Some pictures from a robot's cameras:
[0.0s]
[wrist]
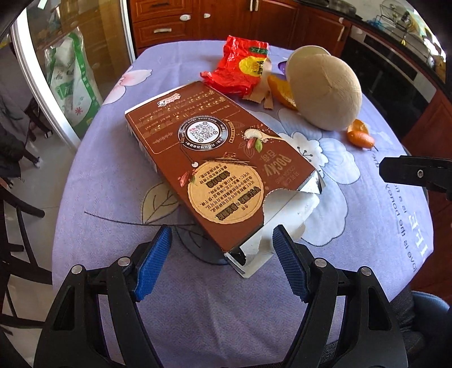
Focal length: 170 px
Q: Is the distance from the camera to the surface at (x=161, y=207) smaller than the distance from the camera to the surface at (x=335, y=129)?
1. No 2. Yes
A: 2. Yes
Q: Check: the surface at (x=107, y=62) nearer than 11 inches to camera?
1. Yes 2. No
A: 2. No
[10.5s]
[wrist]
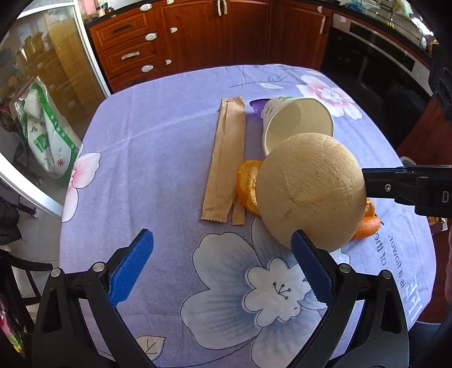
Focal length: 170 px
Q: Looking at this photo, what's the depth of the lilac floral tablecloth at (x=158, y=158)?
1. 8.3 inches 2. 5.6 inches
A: 1. 8.3 inches
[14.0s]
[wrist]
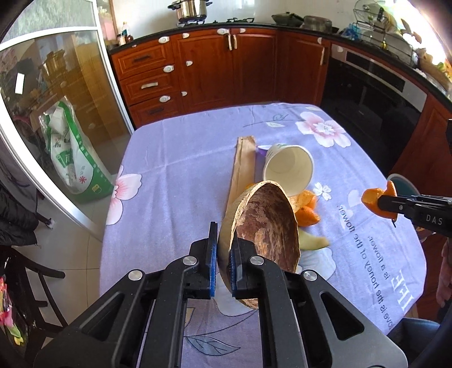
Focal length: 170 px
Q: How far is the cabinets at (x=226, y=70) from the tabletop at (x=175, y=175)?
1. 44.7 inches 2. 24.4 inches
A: 1. 44.7 inches
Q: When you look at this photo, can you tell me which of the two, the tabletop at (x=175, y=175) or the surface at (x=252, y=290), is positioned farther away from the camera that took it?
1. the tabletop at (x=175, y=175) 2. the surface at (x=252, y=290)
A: 1. the tabletop at (x=175, y=175)
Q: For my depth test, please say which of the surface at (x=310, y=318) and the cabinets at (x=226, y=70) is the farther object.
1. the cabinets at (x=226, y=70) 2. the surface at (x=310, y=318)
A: 1. the cabinets at (x=226, y=70)
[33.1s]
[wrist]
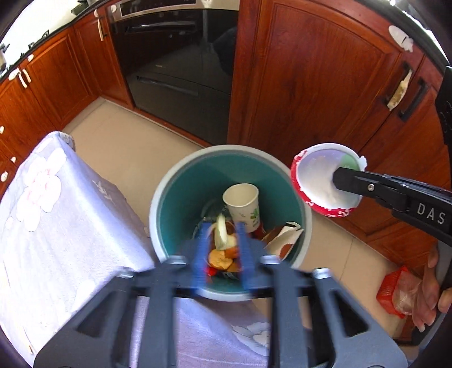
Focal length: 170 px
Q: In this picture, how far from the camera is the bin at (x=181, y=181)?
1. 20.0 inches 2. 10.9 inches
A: 2. 10.9 inches
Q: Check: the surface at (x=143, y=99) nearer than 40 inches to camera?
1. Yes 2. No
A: 1. Yes
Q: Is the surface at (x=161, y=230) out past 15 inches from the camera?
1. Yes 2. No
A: 2. No
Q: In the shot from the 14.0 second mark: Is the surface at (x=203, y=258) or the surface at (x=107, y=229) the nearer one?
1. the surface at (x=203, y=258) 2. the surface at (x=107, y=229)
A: 1. the surface at (x=203, y=258)
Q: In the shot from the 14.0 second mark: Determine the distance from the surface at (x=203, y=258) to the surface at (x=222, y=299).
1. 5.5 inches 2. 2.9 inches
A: 1. 5.5 inches
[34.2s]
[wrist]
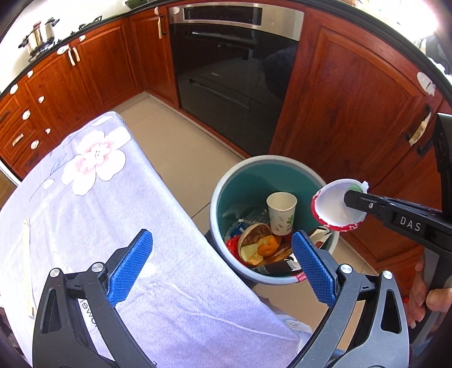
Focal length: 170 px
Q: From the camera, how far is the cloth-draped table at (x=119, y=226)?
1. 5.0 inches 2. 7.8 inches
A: 2. 7.8 inches
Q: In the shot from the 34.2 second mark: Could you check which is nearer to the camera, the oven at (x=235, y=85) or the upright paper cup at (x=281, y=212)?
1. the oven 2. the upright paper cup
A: 2. the upright paper cup
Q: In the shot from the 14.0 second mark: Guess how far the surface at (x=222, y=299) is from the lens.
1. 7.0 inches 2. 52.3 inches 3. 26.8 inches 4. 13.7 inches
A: 1. 7.0 inches
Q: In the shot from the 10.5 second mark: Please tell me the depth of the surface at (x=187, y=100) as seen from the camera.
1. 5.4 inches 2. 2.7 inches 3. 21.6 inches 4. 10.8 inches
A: 4. 10.8 inches
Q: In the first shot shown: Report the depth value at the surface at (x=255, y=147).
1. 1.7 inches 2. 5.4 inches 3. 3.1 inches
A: 2. 5.4 inches
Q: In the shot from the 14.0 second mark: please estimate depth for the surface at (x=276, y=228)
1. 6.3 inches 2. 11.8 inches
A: 1. 6.3 inches
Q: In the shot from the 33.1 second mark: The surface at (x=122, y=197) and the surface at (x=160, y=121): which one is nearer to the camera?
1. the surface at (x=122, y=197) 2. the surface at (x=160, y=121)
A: 1. the surface at (x=122, y=197)
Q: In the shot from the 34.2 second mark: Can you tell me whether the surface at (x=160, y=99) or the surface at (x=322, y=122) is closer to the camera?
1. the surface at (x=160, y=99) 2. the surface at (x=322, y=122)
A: 2. the surface at (x=322, y=122)
